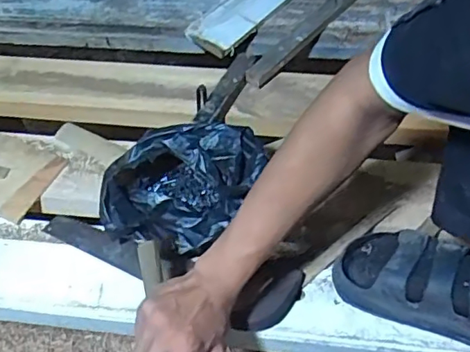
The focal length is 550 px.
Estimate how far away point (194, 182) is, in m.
0.638
